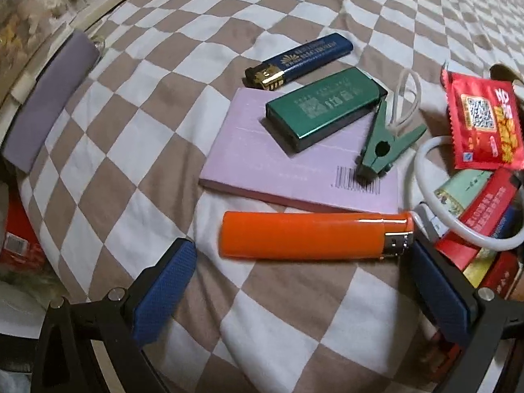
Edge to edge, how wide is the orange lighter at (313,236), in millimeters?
20 millimeters
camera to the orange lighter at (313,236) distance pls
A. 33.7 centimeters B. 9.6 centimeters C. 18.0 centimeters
B
